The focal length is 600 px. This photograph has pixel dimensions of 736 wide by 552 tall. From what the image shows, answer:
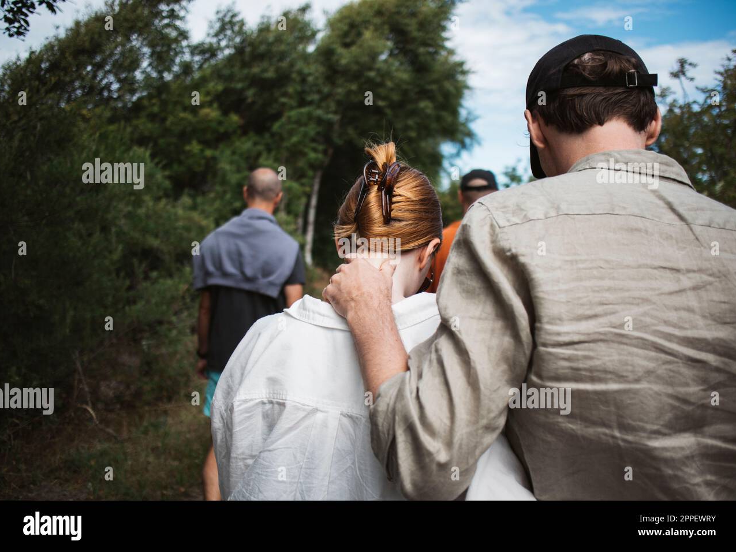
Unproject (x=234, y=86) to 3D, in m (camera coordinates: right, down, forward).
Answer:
(-3.54, -5.02, 15.95)

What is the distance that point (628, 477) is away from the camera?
1.29 meters

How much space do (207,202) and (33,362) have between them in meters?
7.50

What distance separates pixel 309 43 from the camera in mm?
18848

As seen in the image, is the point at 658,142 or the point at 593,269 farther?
the point at 658,142

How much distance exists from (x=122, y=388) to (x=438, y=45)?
746 inches

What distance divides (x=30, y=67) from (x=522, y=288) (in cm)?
466

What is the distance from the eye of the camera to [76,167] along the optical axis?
5053mm

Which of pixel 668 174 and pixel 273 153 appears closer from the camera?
pixel 668 174

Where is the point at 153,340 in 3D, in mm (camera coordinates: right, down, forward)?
(-2362, 710, 6631)

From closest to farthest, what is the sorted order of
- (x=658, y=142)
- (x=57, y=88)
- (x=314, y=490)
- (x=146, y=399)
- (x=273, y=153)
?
(x=314, y=490) → (x=658, y=142) → (x=57, y=88) → (x=146, y=399) → (x=273, y=153)

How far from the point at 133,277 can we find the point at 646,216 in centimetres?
693

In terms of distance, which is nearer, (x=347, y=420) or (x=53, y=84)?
(x=347, y=420)

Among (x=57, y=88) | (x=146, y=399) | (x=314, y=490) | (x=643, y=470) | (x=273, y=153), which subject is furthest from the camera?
(x=273, y=153)

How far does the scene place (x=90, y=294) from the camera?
17.3 feet

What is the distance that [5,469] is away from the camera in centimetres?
425

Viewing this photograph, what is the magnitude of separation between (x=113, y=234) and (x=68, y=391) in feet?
5.39

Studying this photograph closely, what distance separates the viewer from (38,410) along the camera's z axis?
4.90 meters

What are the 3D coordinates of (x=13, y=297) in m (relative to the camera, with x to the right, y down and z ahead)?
(-2.56, 0.15, 4.34)

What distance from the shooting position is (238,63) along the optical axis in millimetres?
16196

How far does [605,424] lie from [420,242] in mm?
850

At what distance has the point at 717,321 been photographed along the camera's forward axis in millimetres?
1251

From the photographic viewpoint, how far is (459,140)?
24.6 m
